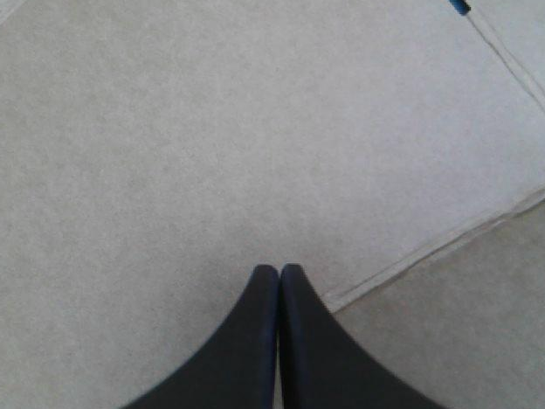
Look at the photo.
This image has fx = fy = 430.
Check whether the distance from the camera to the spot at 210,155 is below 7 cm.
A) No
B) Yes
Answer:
A
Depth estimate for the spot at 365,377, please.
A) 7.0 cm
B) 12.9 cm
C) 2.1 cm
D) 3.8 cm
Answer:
A
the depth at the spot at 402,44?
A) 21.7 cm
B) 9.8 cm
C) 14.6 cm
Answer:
C
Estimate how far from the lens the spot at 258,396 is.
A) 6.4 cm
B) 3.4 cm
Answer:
A
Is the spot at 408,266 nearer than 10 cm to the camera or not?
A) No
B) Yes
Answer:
A
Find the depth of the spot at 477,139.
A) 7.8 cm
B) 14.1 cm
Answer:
B
